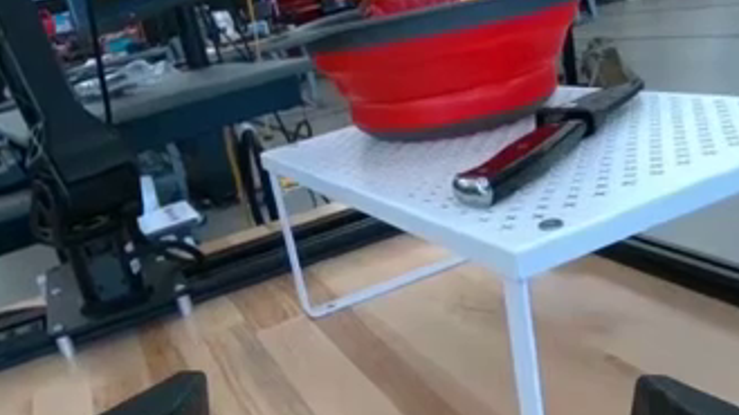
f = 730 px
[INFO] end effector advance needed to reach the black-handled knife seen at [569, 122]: 11.3 in
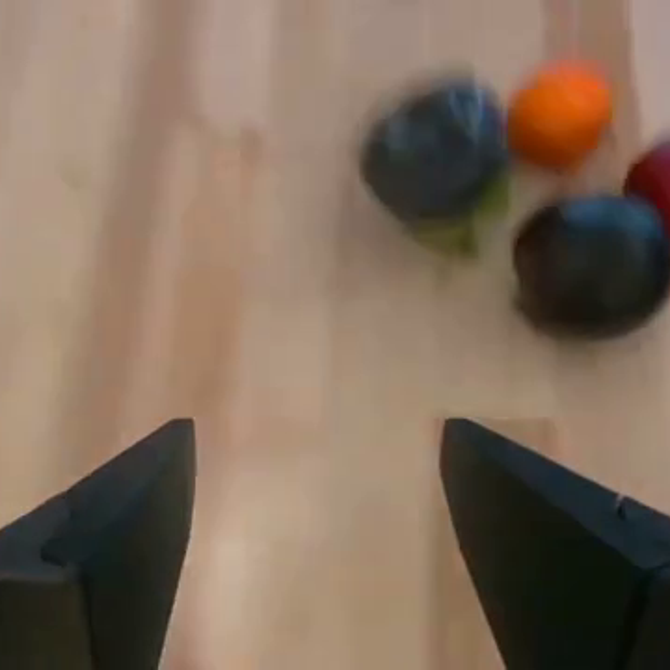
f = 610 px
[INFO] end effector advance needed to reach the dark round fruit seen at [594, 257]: 4.6 in
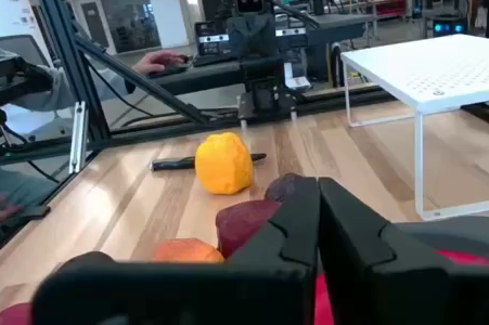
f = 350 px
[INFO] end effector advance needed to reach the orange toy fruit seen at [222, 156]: 13.1 in
